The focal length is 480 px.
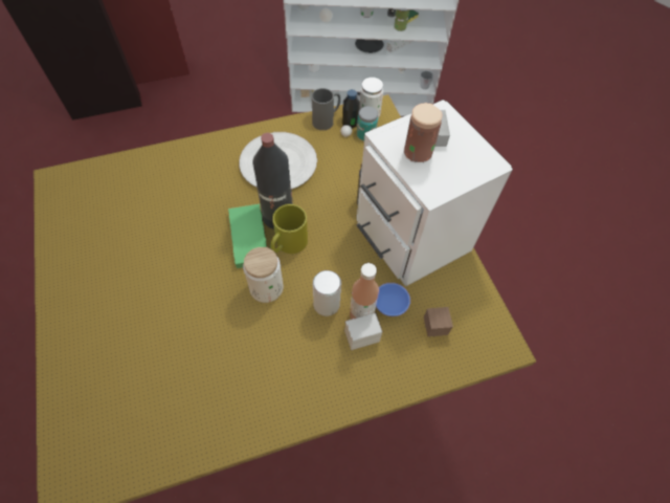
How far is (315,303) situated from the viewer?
3.867 feet

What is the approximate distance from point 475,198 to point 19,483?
1983 millimetres

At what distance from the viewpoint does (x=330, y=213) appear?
1.38 meters

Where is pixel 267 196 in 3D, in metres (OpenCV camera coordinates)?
(-0.170, -0.138, 1.219)

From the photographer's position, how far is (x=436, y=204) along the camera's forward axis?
3.222 feet

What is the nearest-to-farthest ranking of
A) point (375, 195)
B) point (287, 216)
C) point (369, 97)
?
point (375, 195), point (287, 216), point (369, 97)

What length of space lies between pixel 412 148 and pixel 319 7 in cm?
195.7

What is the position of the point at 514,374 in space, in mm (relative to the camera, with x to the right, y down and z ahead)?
(782, 536, 2109)

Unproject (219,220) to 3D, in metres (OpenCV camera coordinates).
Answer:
(-0.324, -0.087, 1.357)

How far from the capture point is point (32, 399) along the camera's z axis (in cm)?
201.6

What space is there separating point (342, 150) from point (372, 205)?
370 mm

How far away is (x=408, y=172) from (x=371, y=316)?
0.35m

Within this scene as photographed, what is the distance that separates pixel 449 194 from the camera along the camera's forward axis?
3.270ft

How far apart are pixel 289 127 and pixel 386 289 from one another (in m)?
0.65

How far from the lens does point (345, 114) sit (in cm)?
150.6

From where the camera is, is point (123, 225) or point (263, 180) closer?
point (263, 180)

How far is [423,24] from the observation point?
2.54m

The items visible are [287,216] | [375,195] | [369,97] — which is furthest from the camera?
[369,97]

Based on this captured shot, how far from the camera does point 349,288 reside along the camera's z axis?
1.25m

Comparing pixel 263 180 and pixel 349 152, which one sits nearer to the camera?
pixel 263 180

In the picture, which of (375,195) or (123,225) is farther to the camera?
(123,225)

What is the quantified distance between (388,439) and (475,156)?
1.33 metres

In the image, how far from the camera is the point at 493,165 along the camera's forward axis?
3.415ft
